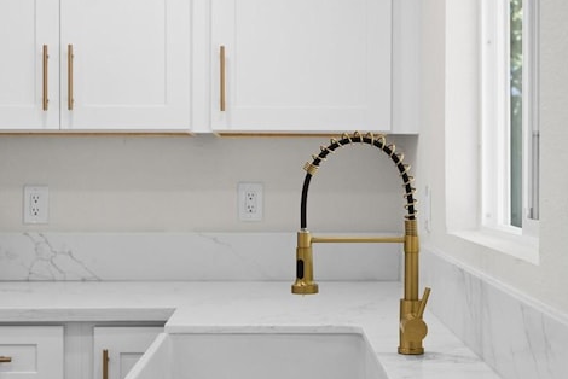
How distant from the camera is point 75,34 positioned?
6.74 feet

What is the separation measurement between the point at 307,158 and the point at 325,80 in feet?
1.20

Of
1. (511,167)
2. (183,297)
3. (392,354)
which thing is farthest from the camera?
(183,297)

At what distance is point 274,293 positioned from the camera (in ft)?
6.95

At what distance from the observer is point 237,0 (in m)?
2.06

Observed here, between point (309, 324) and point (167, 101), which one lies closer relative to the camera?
point (309, 324)

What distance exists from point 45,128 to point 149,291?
555 millimetres

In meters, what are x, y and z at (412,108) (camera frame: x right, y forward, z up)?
(0.37, 2.07, 0.23)

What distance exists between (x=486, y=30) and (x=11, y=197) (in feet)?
5.17

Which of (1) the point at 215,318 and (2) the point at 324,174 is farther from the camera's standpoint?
(2) the point at 324,174

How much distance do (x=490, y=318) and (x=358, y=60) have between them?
0.98 m

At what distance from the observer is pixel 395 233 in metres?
2.36

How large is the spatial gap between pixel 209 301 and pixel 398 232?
2.29ft

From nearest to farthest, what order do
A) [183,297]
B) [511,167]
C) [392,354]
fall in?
[392,354], [511,167], [183,297]

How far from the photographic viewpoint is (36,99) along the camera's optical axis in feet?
6.77

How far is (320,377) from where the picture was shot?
1696mm

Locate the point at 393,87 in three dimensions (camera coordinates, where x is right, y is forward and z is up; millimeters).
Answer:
(314, 2074, 293)

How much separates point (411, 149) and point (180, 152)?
0.75 meters

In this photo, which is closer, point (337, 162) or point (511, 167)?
point (511, 167)

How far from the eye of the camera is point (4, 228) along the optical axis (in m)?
2.38

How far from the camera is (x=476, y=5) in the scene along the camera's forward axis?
1.74 m

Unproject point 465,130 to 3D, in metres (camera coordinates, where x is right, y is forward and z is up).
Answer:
(0.44, 1.74, 0.14)

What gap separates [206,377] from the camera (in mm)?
1699
